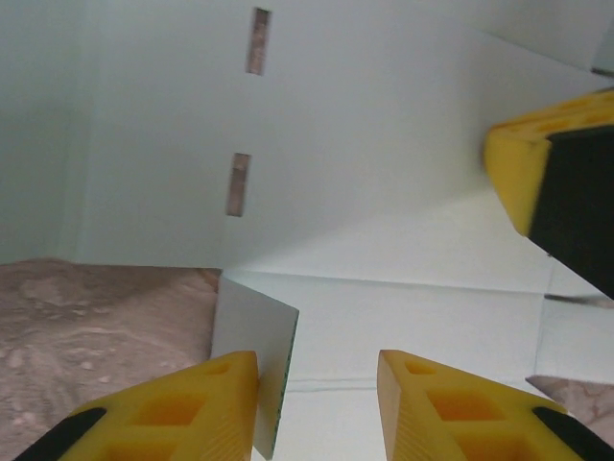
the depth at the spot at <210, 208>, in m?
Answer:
That's 0.120 m.
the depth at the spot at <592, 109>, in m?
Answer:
That's 0.117 m.
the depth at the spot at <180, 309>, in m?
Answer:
That's 0.121 m.
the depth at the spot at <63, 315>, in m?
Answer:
That's 0.110 m.
